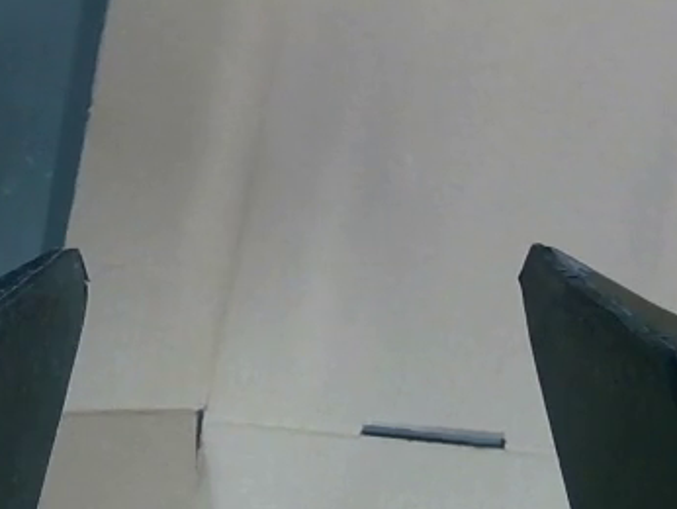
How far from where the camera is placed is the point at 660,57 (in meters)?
0.30

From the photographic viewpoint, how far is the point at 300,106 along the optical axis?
0.872 feet

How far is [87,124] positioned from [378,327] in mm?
128

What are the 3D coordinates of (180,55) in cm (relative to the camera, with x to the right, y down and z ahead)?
(-5.4, -6.7, 25.2)

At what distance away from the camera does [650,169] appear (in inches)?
12.01

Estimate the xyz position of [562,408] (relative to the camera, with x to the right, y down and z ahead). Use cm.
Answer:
(3.7, 2.6, 13.4)

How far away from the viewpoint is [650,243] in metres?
0.31

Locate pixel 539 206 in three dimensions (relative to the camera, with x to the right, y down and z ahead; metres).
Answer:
(0.076, -0.019, 0.297)

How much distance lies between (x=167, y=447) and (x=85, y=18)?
0.15m

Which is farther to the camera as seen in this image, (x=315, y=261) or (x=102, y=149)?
(x=315, y=261)

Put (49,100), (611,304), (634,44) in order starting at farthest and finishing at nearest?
1. (634,44)
2. (49,100)
3. (611,304)

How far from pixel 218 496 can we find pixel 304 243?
9.9cm

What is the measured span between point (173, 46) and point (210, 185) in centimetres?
4.9

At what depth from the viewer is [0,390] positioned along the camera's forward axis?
111 mm

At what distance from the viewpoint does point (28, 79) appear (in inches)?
9.54

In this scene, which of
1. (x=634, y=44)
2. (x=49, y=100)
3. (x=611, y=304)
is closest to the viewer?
(x=611, y=304)

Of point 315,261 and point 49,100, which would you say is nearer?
point 49,100

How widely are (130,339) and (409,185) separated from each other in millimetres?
114

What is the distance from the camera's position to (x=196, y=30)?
25.2 centimetres

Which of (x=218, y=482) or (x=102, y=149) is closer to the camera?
(x=102, y=149)

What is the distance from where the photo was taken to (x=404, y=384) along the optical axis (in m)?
0.30

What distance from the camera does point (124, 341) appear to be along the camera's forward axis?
269 millimetres

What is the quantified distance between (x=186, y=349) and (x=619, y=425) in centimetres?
18.9
